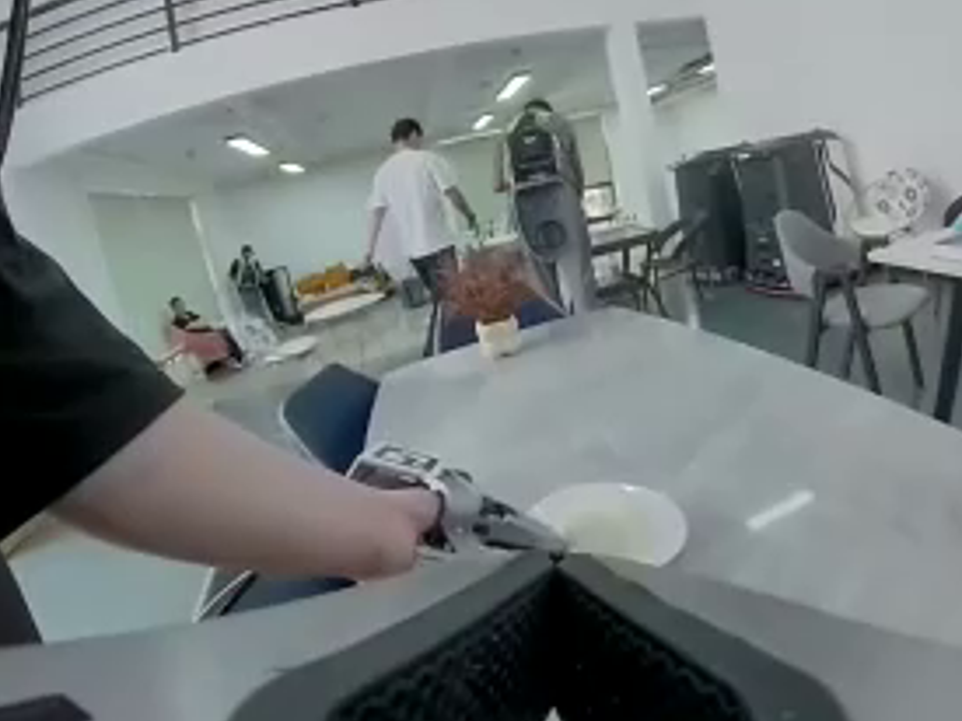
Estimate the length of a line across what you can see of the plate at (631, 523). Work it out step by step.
Actual size: about 14.1 cm
Edges: (537, 507), (689, 533)
Size in the image = sqrt((689 - 537)^2 + (533 - 507)^2) = 154 px
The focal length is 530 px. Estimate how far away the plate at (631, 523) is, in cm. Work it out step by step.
Depth = focal length * actual size / size in the image = 530 * 14.1 / 154 = 48.5 cm
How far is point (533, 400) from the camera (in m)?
0.896
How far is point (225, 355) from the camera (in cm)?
601.5
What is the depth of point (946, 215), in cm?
257.8
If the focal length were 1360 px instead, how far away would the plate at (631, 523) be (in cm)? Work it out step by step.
Depth = focal length * actual size / size in the image = 1360 * 14.1 / 154 = 124.5 cm
